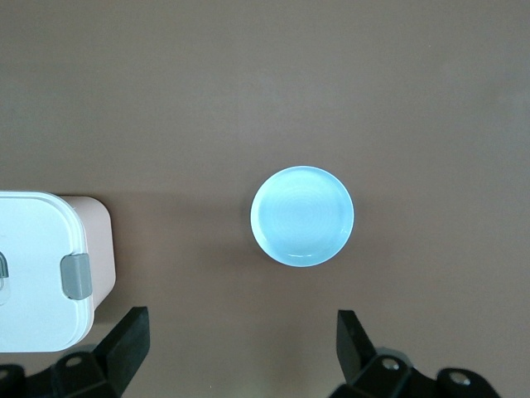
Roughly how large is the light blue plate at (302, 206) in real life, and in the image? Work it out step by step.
Actual size ≈ 18.4 cm
Opposite edges: (266, 252), (338, 180)
Size in the image = √((338 - 266)² + (252 - 180)²) = 102 px
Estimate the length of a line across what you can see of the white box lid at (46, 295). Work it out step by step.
Actual size ≈ 23.3 cm
Opposite edges: (46, 193), (46, 351)
Size in the image = 351 - 193 = 158 px
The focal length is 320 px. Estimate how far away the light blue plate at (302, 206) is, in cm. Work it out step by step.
Distance = focal length · actual size / size in the image = 320 · 18.4 / 102 = 57.7 cm
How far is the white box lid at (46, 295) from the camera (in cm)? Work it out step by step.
Distance = focal length · actual size / size in the image = 320 · 23.3 / 158 = 47.2 cm
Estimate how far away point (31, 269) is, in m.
0.447
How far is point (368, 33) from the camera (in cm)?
53.9
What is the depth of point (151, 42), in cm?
54.4
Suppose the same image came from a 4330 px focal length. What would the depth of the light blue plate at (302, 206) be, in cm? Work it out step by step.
Distance = focal length · actual size / size in the image = 4330 · 18.4 / 102 = 781.1 cm
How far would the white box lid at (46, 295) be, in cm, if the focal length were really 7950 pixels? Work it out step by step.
Distance = focal length · actual size / size in the image = 7950 · 23.3 / 158 = 1172.4 cm
